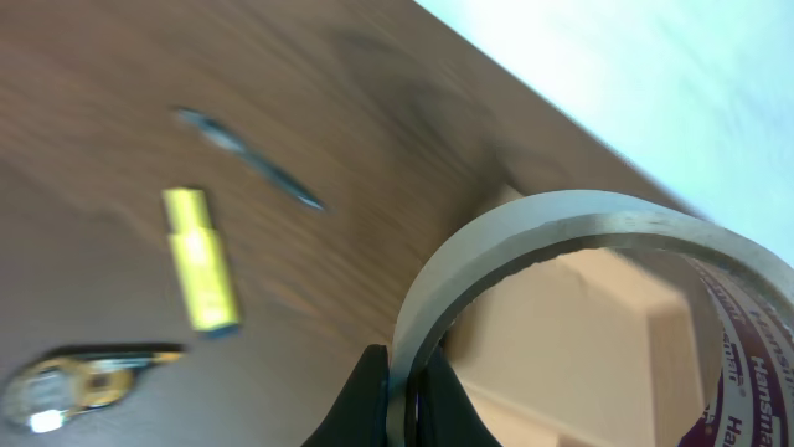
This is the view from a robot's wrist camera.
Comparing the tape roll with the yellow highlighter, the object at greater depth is the yellow highlighter.
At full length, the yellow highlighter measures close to 12.2 centimetres.
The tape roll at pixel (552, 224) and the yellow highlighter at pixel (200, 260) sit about 30.1 centimetres from each other.
